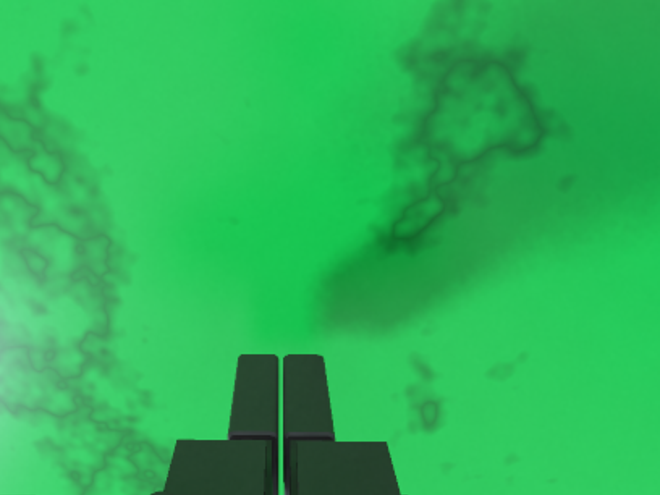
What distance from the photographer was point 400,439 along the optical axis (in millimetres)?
156

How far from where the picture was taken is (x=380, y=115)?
120 mm

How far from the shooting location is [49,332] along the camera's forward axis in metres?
0.137

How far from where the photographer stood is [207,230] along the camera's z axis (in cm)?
12.8

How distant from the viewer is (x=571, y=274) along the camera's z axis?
0.138 meters

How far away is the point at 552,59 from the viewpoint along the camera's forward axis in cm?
11.7

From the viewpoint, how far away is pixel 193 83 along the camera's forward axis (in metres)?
0.114

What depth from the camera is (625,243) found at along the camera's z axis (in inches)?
5.33

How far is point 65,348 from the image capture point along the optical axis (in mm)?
139
